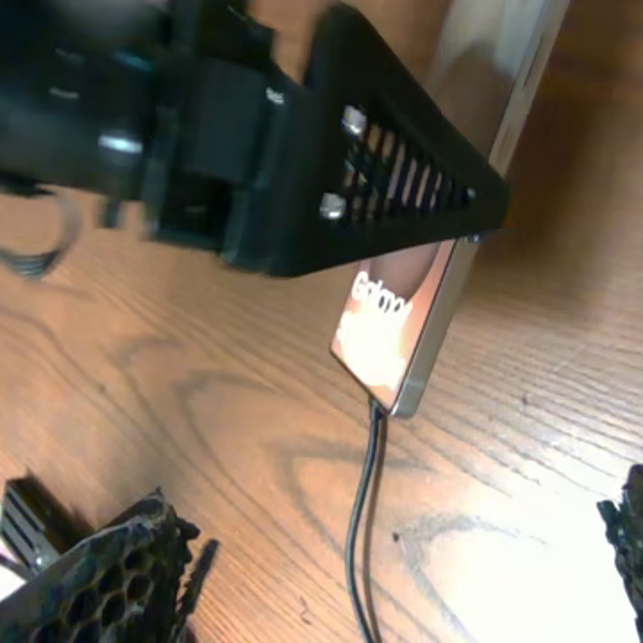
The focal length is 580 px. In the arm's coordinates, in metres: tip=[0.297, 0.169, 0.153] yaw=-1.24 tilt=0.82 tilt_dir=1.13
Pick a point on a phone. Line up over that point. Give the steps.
Phone: pixel (409, 283)
Where the gripper would land: (639, 446)
Offset right in the picture ≈ -0.058 m
Offset up in the picture ≈ 0.059 m
Picture right, in the arm's axes = (cos(yaw), sin(yaw)) = (cos(-1.24), sin(-1.24)) = (0.325, -0.946)
Picture up, in the arm's axes = (-sin(yaw), cos(yaw)) = (0.946, 0.325)
Move = offset right * picture right + offset up * picture up = -0.058 * (0.325, -0.946) + 0.059 * (0.946, 0.325) = (0.037, 0.074) m
New position = tip + move = (0.297, 0.169) + (0.037, 0.074) = (0.334, 0.243) m
Length of the move = sqrt(0.037^2 + 0.074^2) = 0.083 m
Lined up before the move (within 0.02 m)? 0.083 >= 0.02, so no
